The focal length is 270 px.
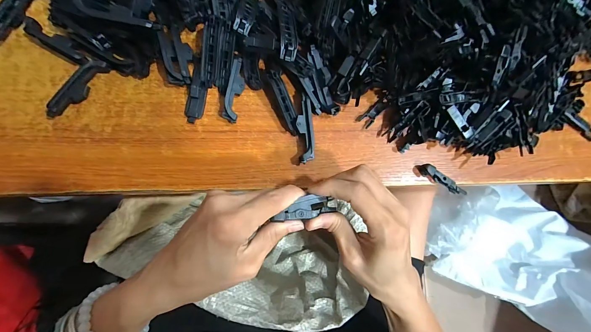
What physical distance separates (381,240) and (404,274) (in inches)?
1.80

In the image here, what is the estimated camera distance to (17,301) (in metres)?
0.48

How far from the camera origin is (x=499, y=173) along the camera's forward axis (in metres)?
0.31

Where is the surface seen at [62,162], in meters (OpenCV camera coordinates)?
(-0.237, -0.004, 0.273)

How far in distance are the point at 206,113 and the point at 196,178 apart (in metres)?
0.07

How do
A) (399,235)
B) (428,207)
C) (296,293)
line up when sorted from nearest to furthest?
1. (399,235)
2. (296,293)
3. (428,207)

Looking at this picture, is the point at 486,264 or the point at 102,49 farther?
the point at 486,264

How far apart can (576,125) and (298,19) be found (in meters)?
0.35

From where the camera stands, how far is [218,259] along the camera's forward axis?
17.7 cm

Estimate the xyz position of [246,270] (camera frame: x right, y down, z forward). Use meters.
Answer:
(-0.035, 0.074, 0.191)

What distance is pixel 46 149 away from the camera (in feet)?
0.90

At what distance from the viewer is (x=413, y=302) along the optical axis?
0.757ft

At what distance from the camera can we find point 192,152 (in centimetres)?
28.7

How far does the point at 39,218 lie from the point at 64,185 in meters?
0.77

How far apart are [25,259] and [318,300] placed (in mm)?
587

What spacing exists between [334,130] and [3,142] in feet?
1.12

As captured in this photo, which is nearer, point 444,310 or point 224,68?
point 224,68

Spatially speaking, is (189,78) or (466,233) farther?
(466,233)

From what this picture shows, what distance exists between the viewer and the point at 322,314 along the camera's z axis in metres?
0.35

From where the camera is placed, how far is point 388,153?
305 millimetres

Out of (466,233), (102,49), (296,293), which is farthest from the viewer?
(466,233)

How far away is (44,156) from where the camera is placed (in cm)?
27.4

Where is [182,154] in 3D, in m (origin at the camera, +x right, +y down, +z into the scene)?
(-0.120, -0.012, 0.286)
